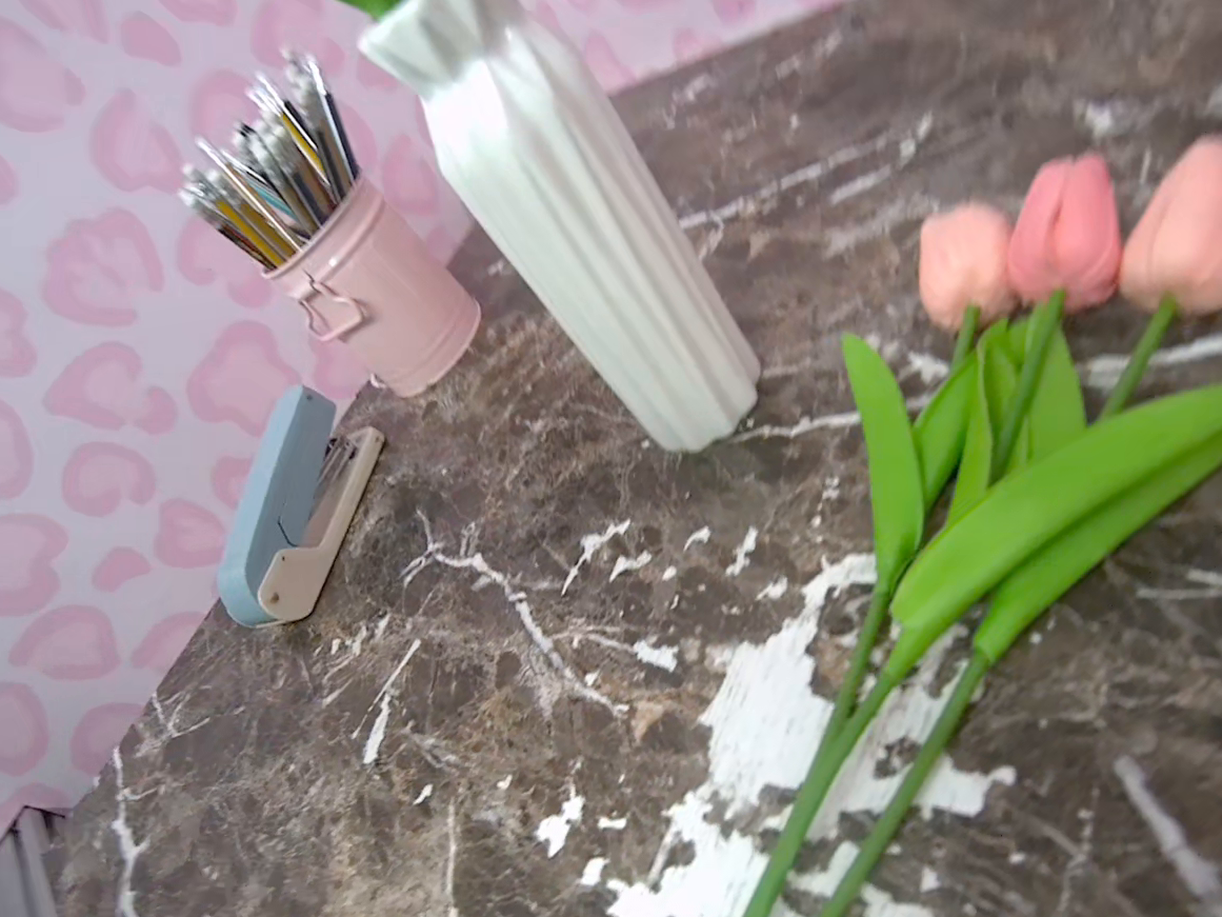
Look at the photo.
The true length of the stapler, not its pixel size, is 15cm.
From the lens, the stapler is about 46cm away.
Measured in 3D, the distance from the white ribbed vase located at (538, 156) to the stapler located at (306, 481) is 31cm.
